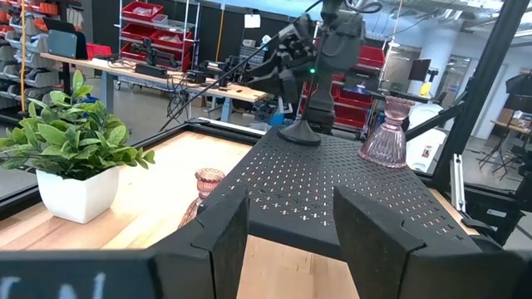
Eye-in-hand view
If you ran np.fliplr on the photo, which side would the potted plant appear on, left or right? right
Which direction, left or right, do you sweep the potted plant to get it closer to the gripper, as the camera sees it? right
